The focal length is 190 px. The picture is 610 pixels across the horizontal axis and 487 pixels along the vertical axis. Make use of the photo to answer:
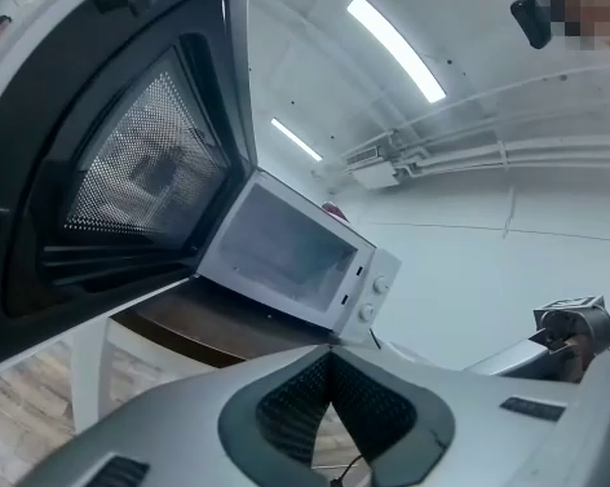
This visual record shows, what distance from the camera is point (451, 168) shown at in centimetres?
197.8

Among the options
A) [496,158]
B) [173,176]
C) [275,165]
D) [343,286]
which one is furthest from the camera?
[275,165]

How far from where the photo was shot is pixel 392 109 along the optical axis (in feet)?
7.543

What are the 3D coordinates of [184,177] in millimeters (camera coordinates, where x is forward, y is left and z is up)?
(179, 121, 65)

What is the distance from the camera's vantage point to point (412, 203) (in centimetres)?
271.2

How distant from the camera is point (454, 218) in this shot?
198.8 centimetres

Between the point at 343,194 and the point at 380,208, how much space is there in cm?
168.2

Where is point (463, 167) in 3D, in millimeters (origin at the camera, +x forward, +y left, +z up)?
(1819, -1882, 955)

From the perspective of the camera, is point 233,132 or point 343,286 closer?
point 233,132

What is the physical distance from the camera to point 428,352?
4.995ft

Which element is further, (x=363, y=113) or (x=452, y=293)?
(x=363, y=113)

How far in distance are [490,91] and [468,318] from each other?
2.208 m

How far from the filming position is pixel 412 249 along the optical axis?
231.2 cm

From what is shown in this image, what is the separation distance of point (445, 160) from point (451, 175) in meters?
0.485

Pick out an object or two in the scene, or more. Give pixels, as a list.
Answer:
- perforated mesh (116, 176)

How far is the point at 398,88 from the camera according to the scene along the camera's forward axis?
6.526 ft

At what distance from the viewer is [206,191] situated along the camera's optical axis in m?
0.254

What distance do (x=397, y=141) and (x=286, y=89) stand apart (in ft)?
7.295
